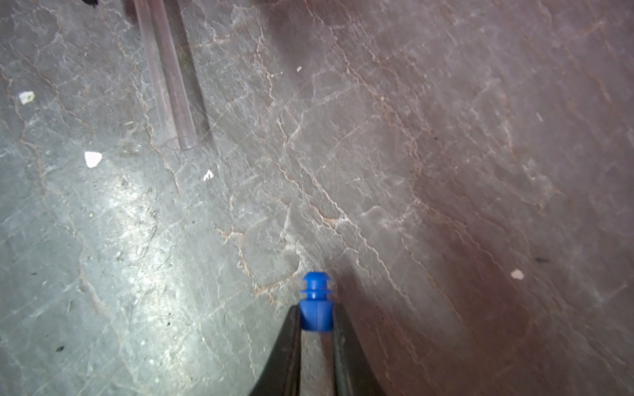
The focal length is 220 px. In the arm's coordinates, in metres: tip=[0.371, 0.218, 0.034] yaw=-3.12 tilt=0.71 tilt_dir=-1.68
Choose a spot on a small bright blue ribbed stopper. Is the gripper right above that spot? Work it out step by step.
Small bright blue ribbed stopper: pixel (315, 288)
Spot straight below the gripper: (315, 321)
Offset right in the image ≈ -0.001 m
Offset up in the image ≈ 0.013 m
Image right, in the arm's axes = (cos(yaw), sin(yaw)) = (cos(-3.12), sin(-3.12)) = (-1.000, -0.022)
Image up, in the arm's axes = (-sin(yaw), cos(yaw)) = (0.022, -1.000)
Move = offset right × image right + offset up × image up = -0.001 × (-1.000, -0.022) + 0.013 × (0.022, -1.000) = (0.001, -0.013) m
New position = tip + move = (0.371, 0.218) + (0.001, -0.013) = (0.372, 0.205) m
Distance to move = √(0.001² + (-0.013)²) = 0.013 m
Lined up (within 0.02 m)? 0.013 < 0.02, so yes
